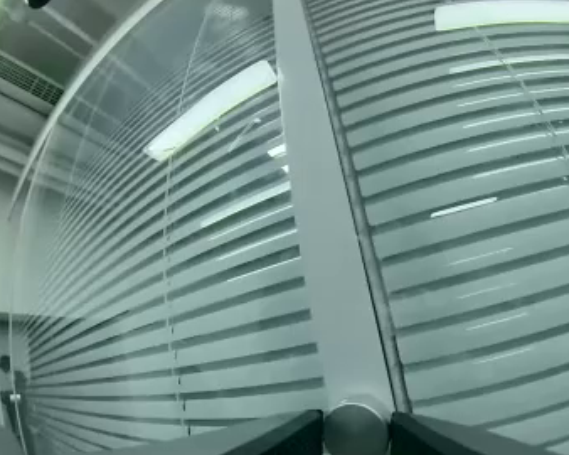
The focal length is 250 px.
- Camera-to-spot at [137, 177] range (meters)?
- About 0.308 m.
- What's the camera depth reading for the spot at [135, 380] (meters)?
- About 0.218 m.
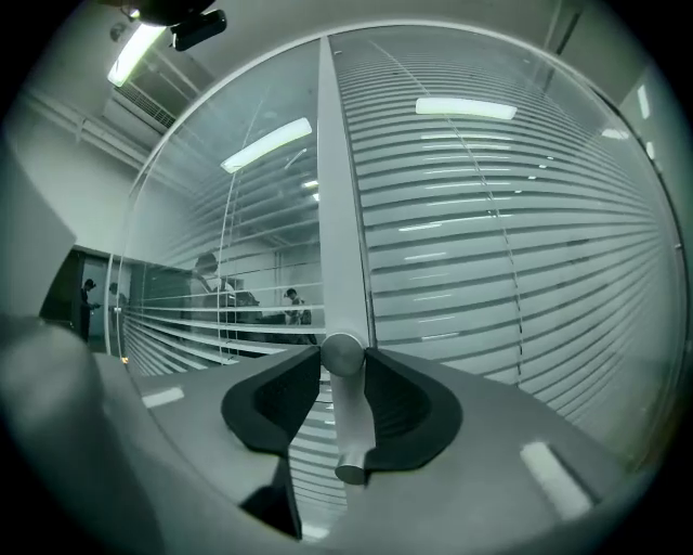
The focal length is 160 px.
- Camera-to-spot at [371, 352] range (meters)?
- About 0.096 m.
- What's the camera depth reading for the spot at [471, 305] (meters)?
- About 0.126 m.
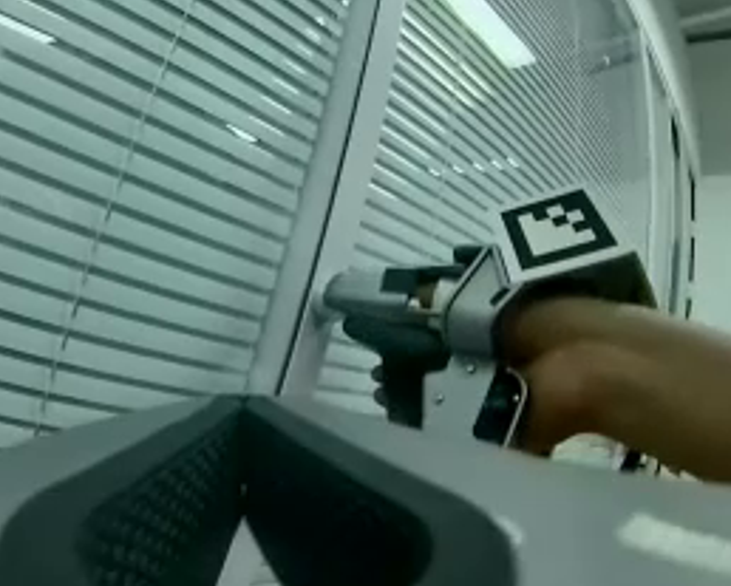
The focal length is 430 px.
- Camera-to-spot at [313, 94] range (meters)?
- About 0.347 m.
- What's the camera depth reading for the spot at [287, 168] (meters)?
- About 0.340 m.
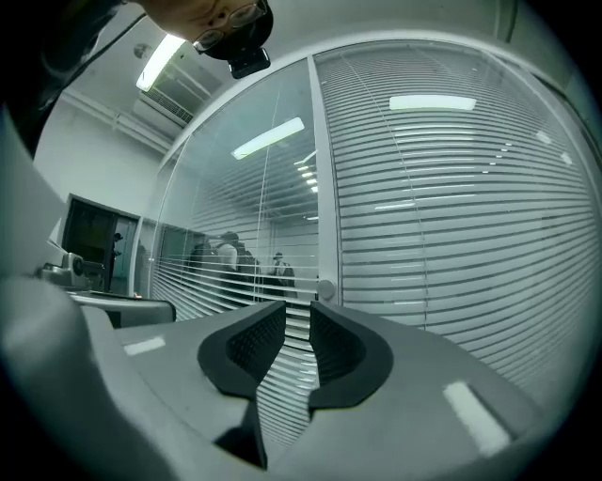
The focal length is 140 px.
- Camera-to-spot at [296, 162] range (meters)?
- About 0.339 m.
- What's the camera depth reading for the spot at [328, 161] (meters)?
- About 0.268 m.
